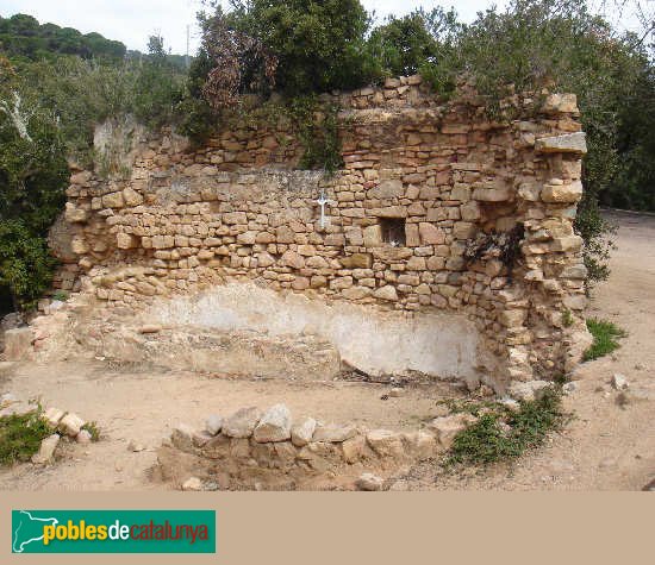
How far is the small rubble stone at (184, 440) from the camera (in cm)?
543.8
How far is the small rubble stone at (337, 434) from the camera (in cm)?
505.9
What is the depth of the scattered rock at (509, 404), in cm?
540.0
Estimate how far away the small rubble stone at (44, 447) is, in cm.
582.4
